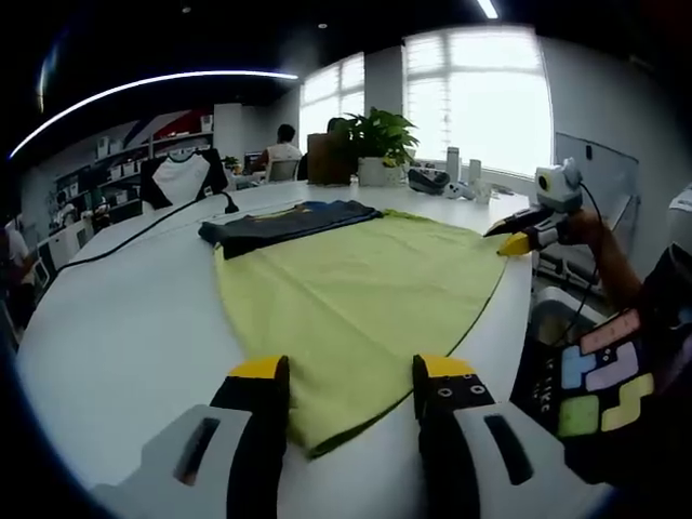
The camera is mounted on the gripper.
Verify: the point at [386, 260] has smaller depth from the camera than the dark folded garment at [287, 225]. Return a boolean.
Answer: True
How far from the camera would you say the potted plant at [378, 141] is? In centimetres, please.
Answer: 87.1 centimetres.
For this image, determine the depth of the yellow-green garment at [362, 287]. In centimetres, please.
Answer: 19.7 centimetres.
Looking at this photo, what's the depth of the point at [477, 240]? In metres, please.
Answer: 0.315 metres.
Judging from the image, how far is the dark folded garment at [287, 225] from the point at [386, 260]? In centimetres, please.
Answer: 19.0 centimetres.
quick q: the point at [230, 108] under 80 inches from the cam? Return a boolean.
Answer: False
